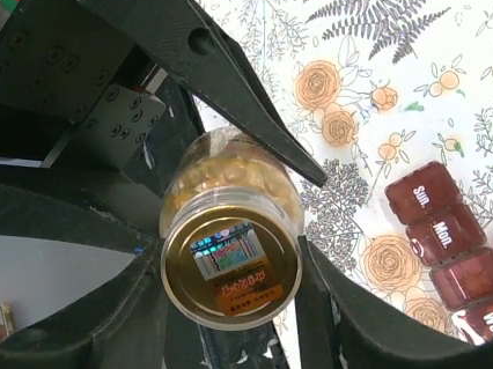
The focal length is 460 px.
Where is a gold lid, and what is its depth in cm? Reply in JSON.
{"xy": [229, 256], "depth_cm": 12.5}
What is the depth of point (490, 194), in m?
0.278
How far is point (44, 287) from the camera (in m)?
0.567
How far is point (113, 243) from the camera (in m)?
0.168
